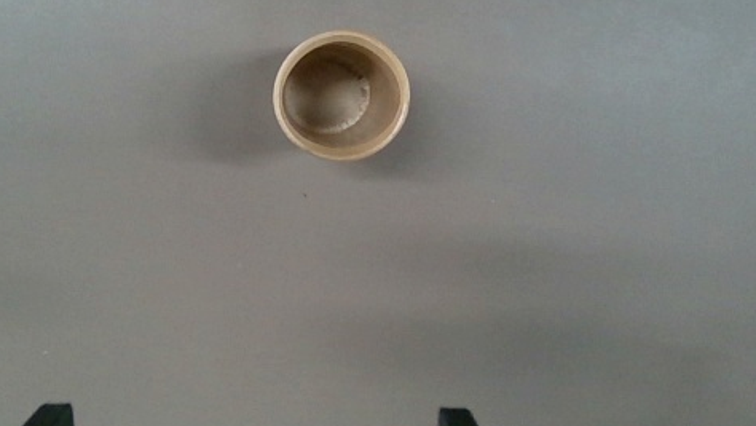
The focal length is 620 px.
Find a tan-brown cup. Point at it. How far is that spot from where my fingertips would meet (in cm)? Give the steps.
Where the fingertips would meet: pixel (263, 421), depth ≈ 16.4 cm
Tan-brown cup: pixel (340, 98), depth ≈ 49.5 cm
Forward = object depth − fingertip depth = 49.5 − 16.4 = 33.1 cm
Right of the fingertips ≈ 4.0 cm
Down from the fingertips ≈ -13.9 cm
Distance = √(forward² + right² + down²) = √(33.1² + 4.0² + (-13.9)²) = 36.1 cm
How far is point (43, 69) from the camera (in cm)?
49.3
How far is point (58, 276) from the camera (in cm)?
52.6
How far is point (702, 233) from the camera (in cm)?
53.6
